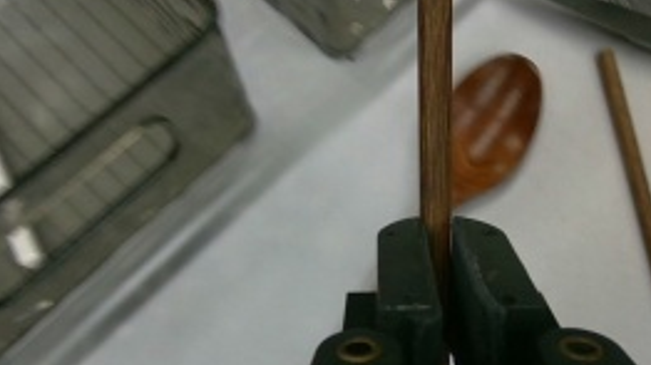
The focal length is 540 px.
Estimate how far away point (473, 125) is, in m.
0.222
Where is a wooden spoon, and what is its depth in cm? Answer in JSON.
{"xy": [495, 98], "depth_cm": 22.3}
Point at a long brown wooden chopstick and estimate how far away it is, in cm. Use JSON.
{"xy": [607, 58], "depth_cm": 24.6}
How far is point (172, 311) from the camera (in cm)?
21.4
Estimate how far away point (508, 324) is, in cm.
7.4
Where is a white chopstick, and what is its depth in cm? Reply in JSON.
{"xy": [28, 254], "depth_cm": 18.2}
